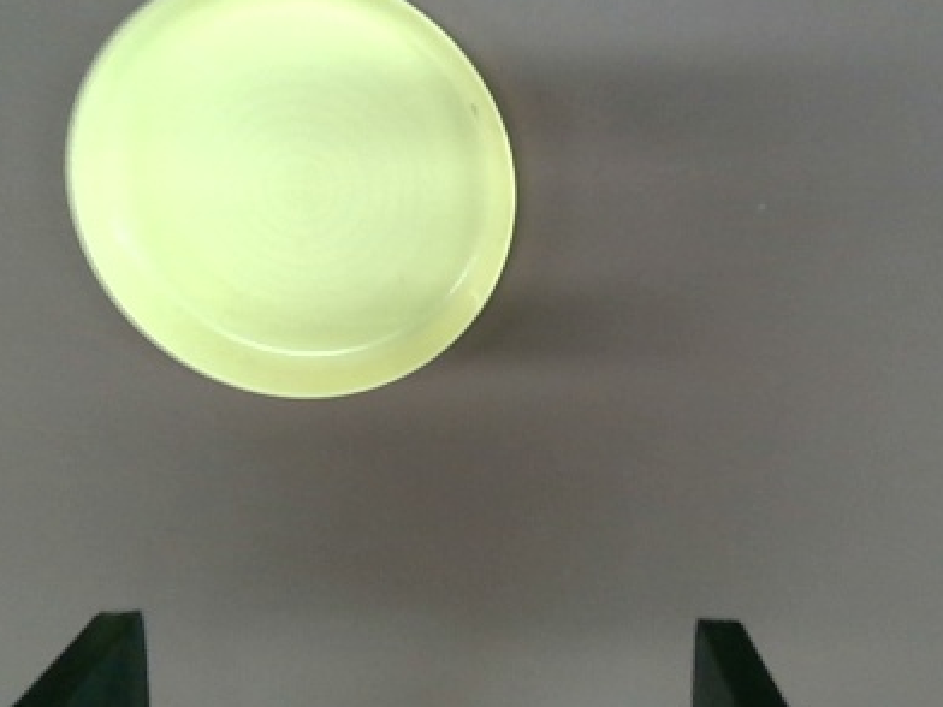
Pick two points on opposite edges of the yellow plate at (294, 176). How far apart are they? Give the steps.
True span ≈ 18.8 cm
Opposite edges: (68, 180), (513, 180)
Apparent span = 513 - 68 = 445 px
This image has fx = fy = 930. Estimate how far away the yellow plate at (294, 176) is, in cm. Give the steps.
Distance = focal length × true span / apparent span = 930 × 18.8 / 445 = 39.3 cm
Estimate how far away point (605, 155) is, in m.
0.398
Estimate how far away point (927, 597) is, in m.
0.476
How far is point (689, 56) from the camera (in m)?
0.383
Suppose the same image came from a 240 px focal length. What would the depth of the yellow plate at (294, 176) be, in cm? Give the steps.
Distance = focal length × true span / apparent span = 240 × 18.8 / 445 = 10.1 cm
